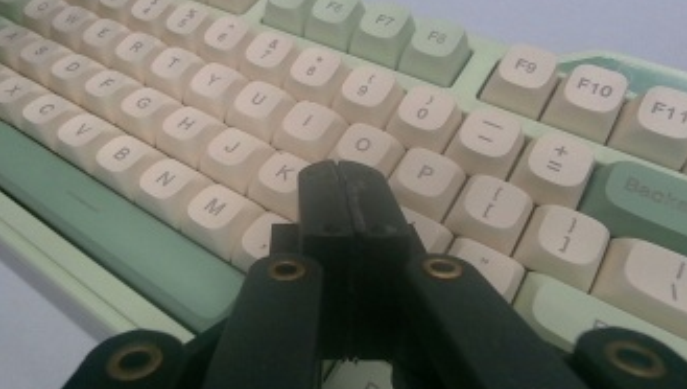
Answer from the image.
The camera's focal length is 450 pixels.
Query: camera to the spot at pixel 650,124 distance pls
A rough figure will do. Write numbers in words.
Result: Twelve centimetres.
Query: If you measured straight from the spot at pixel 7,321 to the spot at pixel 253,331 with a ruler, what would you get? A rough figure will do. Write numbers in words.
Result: Twelve centimetres.
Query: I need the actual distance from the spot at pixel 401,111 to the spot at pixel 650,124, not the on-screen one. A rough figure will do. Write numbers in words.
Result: Six centimetres.
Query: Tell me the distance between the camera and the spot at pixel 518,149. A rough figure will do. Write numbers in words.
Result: Thirteen centimetres.
